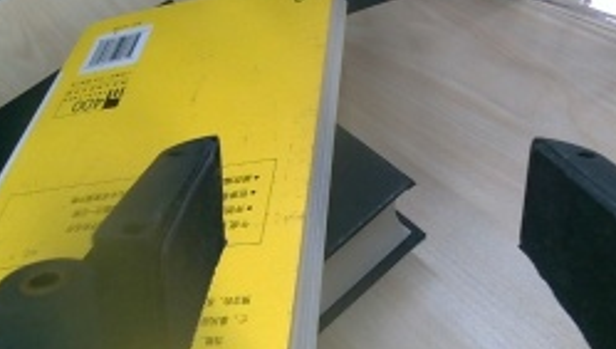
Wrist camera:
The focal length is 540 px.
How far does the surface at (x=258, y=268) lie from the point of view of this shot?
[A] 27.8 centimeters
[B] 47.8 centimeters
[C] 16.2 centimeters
C

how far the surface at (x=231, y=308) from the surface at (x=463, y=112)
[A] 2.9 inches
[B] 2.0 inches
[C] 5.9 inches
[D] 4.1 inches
C

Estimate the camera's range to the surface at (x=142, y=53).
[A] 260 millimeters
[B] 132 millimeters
A

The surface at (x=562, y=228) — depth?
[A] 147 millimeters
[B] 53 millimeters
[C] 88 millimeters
C

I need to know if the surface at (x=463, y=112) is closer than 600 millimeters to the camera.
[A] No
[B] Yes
B

